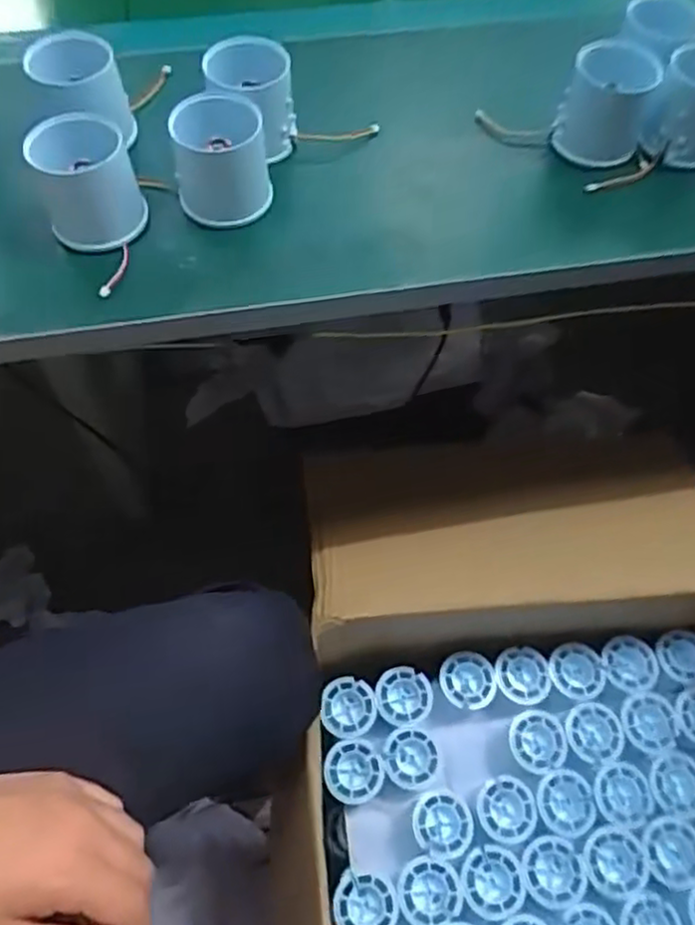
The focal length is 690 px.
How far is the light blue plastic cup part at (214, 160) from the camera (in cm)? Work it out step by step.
Edges: (220, 92), (220, 229)
Physical size ≈ 8.0 cm
Size in pixels = 229 − 92 = 137 px
Distance = focal length × physical size ÷ size in pixels = 690 × 8.0 ÷ 137 = 40.3 cm
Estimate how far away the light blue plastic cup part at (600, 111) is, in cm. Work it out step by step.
Edges: (628, 41), (584, 168)
Physical size ≈ 8.5 cm
Size in pixels = √((628 − 584)² + (168 − 41)²) = 134 px
Distance = focal length × physical size ÷ size in pixels = 690 × 8.5 ÷ 134 = 43.8 cm
